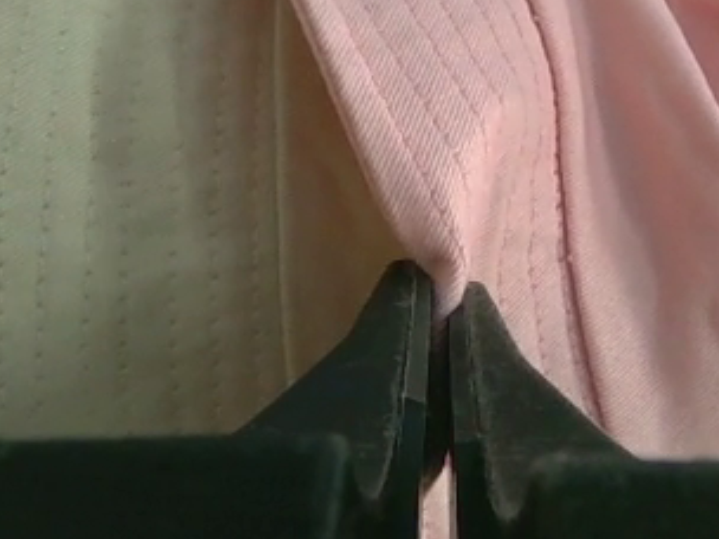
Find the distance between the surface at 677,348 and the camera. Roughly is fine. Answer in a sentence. From where the picture was taken, the surface at 677,348 is about 16cm away.
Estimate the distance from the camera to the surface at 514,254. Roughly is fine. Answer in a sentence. The camera sees the surface at 514,254 at a depth of 16cm.
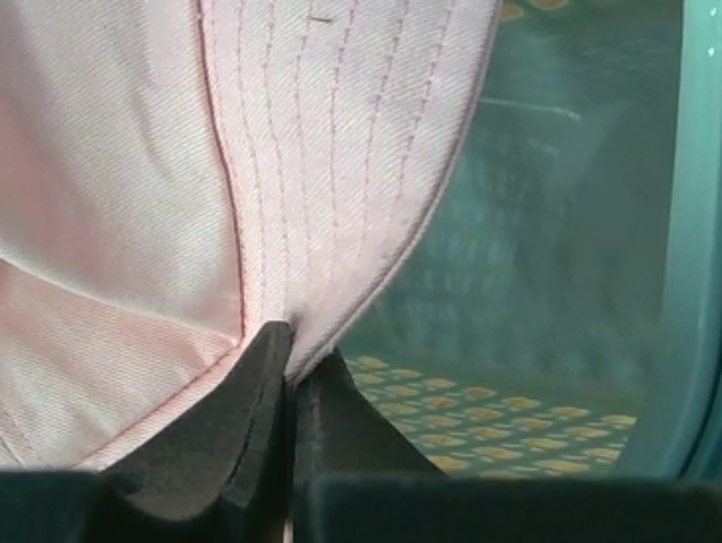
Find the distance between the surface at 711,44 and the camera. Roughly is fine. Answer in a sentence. From where the picture was taken, the surface at 711,44 is about 11cm away.
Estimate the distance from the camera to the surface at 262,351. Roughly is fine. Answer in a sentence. The camera sees the surface at 262,351 at a depth of 13cm.
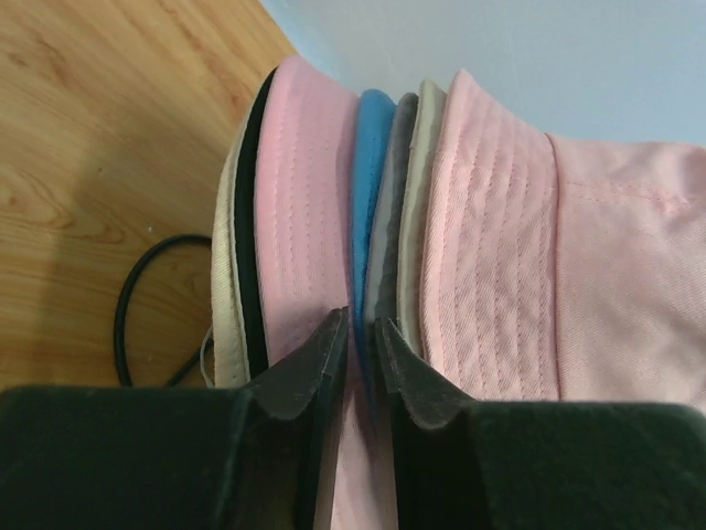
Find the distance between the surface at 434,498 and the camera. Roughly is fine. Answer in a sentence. From where the picture was taken, the surface at 434,498 is about 5cm away.
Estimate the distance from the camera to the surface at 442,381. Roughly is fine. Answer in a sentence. The camera sees the surface at 442,381 at a depth of 9cm.
